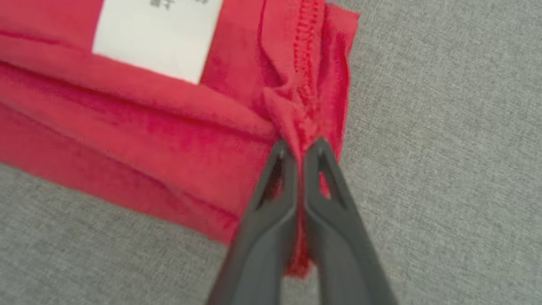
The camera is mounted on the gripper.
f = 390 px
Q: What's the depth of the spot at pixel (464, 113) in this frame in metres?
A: 0.168m
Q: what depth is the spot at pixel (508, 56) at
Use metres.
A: 0.183m
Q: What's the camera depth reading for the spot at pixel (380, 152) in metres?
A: 0.156m
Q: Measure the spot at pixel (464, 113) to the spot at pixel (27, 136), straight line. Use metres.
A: 0.170m
